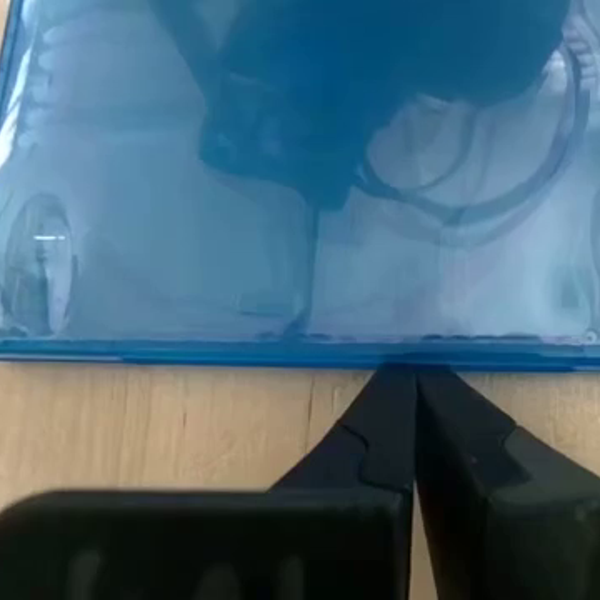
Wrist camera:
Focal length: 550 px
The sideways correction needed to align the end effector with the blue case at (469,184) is 11 mm to the right.
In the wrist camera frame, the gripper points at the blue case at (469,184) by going up.
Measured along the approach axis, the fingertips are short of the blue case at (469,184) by 11 mm.
